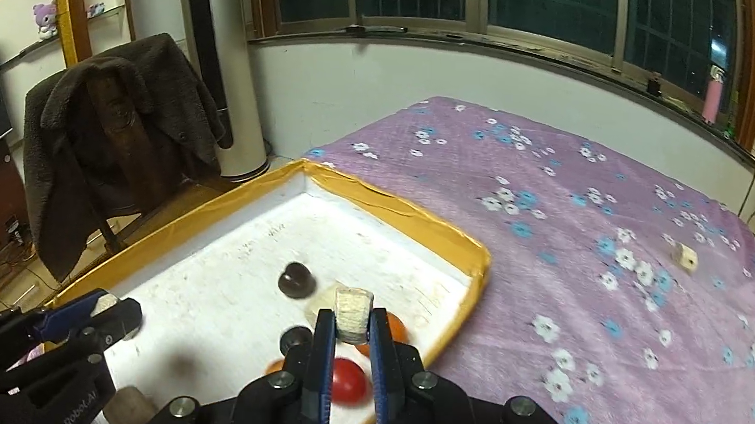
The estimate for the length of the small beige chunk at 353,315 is 2 centimetres.
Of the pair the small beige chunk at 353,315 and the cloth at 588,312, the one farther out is the cloth.
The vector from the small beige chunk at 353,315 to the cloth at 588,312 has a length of 22 centimetres.
